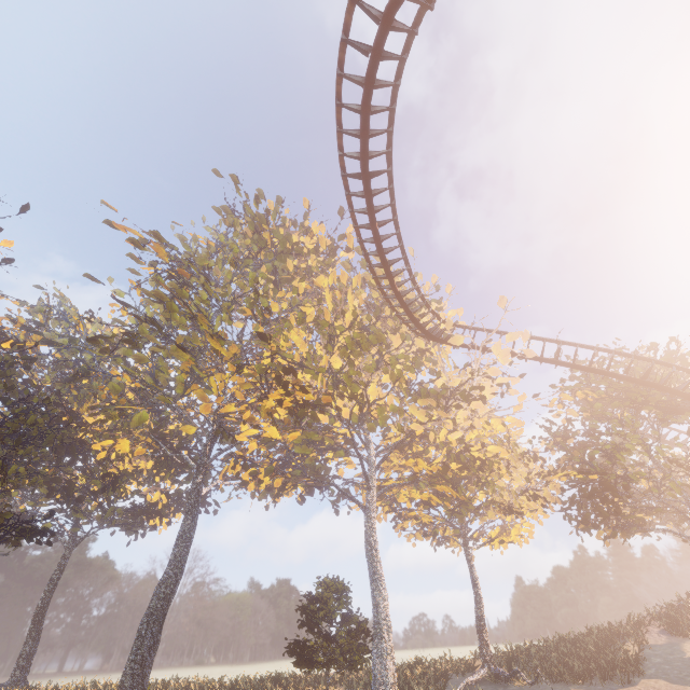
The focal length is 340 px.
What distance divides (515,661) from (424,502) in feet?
38.5

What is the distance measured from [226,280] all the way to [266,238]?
580cm

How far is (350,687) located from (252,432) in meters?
17.0

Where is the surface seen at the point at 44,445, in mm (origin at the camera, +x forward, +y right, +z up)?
(21156, -18413, -6182)

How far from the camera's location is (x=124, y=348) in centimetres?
2450

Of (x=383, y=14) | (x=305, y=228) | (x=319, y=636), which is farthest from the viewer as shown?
(x=305, y=228)

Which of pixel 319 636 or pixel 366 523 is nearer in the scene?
pixel 319 636

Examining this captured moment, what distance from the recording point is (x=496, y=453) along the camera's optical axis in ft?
89.2

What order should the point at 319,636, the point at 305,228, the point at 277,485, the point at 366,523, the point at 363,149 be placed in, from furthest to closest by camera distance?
the point at 305,228, the point at 277,485, the point at 366,523, the point at 319,636, the point at 363,149

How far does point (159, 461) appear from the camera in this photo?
3341 cm

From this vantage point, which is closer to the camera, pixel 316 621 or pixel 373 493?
pixel 316 621

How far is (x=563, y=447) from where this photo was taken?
85.4 ft

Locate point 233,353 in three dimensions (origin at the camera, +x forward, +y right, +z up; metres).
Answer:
(21.47, -6.94, -0.50)

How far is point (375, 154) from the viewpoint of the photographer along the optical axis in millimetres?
14430

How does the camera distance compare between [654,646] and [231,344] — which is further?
[654,646]

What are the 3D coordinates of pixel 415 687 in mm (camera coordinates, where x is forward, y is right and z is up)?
(20828, 4263, -20665)

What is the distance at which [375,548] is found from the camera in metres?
23.0

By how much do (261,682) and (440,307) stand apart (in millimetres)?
31054

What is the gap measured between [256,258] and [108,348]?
14.1m

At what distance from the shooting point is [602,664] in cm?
2238

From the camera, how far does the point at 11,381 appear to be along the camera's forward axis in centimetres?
2859

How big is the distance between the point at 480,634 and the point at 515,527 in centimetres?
932

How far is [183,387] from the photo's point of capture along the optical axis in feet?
73.7
